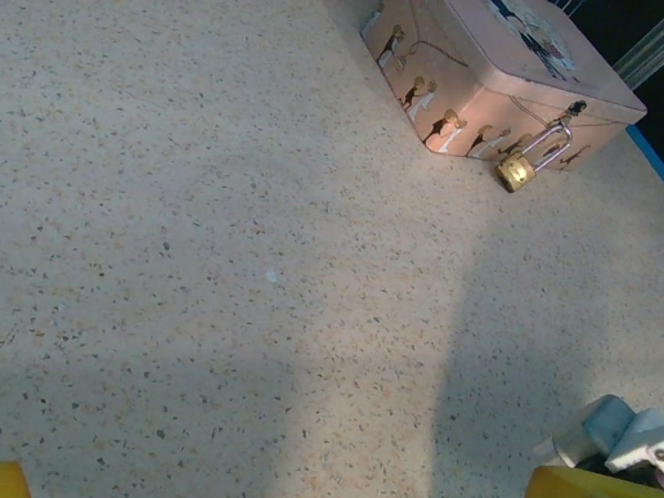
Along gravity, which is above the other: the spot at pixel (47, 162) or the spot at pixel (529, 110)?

The spot at pixel (529, 110)

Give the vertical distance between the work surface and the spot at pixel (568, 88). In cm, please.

8.6 centimetres

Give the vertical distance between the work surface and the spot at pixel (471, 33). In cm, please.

8.6 centimetres

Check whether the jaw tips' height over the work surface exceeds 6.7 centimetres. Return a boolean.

True

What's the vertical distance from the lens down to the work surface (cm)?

22.0 centimetres

